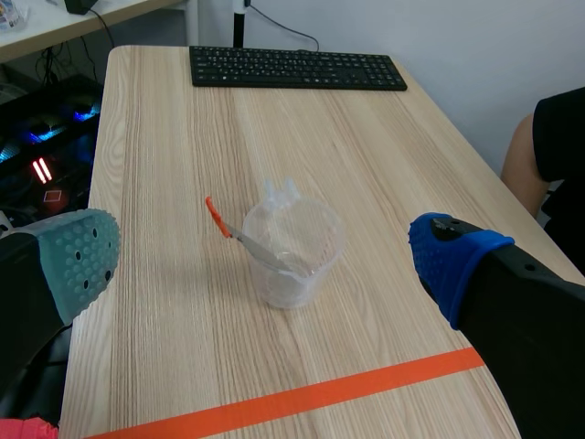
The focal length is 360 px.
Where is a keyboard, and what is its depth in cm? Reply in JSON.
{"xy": [216, 66], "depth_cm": 63.1}
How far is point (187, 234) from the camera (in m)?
0.412
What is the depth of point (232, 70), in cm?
63.2
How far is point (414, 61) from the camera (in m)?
0.777
